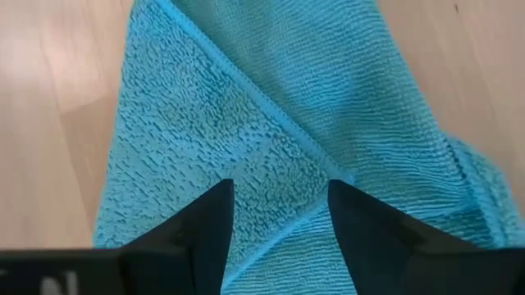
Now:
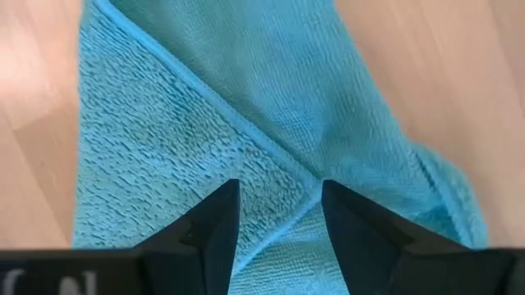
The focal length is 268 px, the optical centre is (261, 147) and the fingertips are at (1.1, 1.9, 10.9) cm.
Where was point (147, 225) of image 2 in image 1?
[168, 207]
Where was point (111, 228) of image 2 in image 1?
[134, 206]
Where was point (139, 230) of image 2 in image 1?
[160, 211]
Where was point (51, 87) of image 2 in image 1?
[99, 77]
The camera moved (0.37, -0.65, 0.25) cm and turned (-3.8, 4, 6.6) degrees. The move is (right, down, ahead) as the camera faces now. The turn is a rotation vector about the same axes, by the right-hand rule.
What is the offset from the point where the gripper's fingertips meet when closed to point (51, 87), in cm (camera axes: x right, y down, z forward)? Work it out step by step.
In image 1: (99, 77)
Lens distortion: small
Corrected for the turn = (99, 77) rotated by (3.8, -4, -6.6) degrees = (60, 75)
Parallax in y = 75 - 87 = -12 px
Pixels from centre = 75 - 147 = -72 px
Depth = (focal length × move down - pixels from centre × move ahead) / parallax = (268 × (-0.65) - (-72) × 0.25) / (-12) = (-174.2 - (-18)) / (-12) = -156.2 / (-12) = 13.0 cm
Right of the camera = (x - centre x) × depth / focal length = (51 - 261) × 13.0 / 268 = -10.2 cm
Down from the camera = (y - centre y) × depth / focal length = (87 - 147) × 13.0 / 268 = -2.9 cm
From the fingertips = (right, down, depth) - fingertips = (-10.2, -2.9, 13.0) - (1.1, 1.9, 10.9) = (-11.3, -4.8, 2.1) cm
Would closing now pinch that exact spot? no
